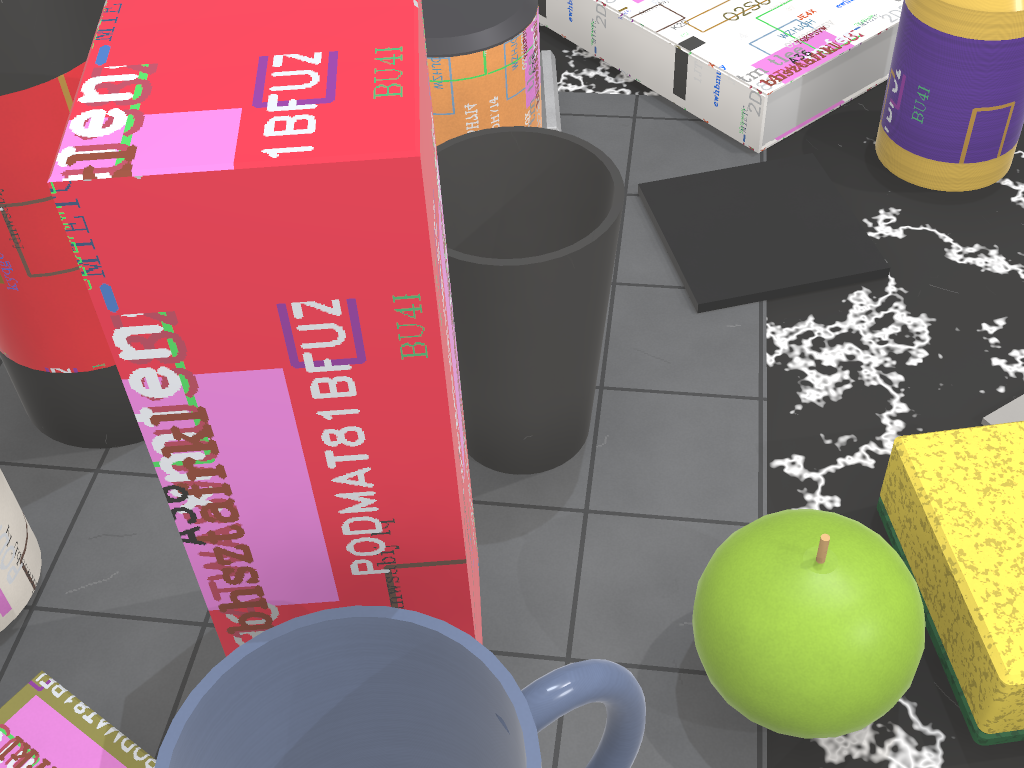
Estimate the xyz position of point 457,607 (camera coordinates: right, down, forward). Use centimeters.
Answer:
(-1.4, 5.7, 32.3)

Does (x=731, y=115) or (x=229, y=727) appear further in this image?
(x=731, y=115)

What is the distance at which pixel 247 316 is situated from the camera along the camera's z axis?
0.813 feet

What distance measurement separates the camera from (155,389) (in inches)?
10.27

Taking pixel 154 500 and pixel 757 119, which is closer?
pixel 154 500

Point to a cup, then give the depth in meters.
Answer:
(528, 302), 0.381 meters

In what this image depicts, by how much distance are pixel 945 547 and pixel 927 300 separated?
0.510ft

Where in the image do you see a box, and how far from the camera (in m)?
(280, 298), 0.245 m

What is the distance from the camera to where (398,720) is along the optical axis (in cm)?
32.0

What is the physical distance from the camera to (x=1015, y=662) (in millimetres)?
350

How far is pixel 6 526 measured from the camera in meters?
0.398

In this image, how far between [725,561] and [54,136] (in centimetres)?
23.3

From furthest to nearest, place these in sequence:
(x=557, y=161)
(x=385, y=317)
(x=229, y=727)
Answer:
(x=557, y=161) > (x=229, y=727) > (x=385, y=317)

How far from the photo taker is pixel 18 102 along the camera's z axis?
1.198 ft

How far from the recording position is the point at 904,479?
0.404 metres

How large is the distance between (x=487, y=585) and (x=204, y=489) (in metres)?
0.154

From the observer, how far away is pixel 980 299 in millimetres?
505

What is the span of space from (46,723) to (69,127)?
19.8 cm

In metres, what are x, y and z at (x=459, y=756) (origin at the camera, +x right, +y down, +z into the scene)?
(-0.013, 0.095, 0.323)
